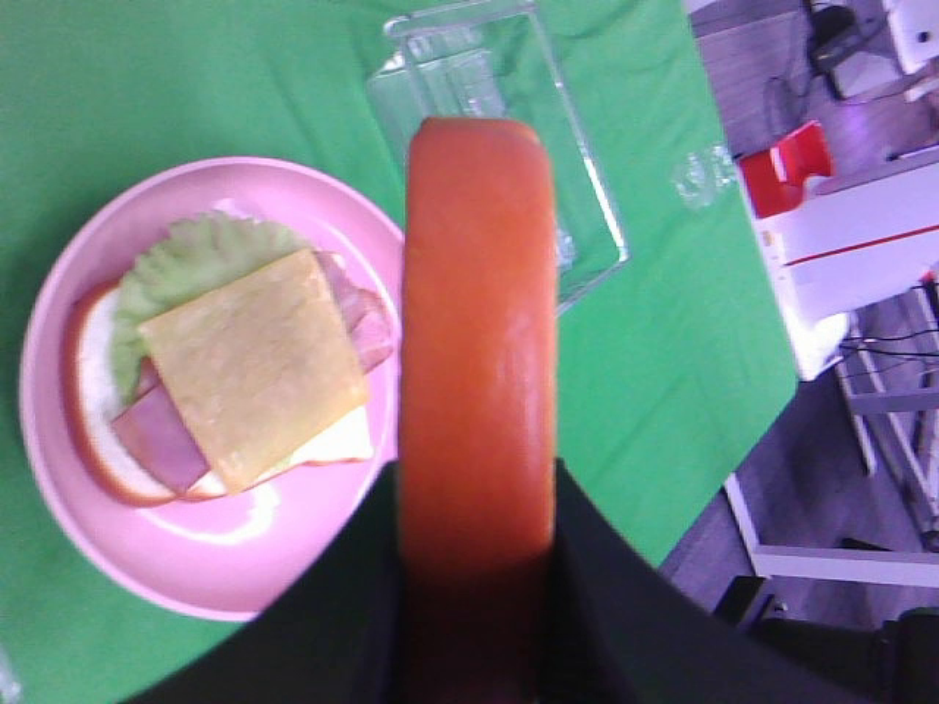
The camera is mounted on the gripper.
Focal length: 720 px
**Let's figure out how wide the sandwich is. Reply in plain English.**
In reality, the sandwich is 15.4 cm wide.

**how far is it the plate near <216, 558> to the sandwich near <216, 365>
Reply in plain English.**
Taking depth into account, the plate near <216, 558> and the sandwich near <216, 365> are 8.5 cm apart.

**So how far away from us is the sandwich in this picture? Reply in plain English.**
The sandwich appears at a camera distance of 31.5 cm.

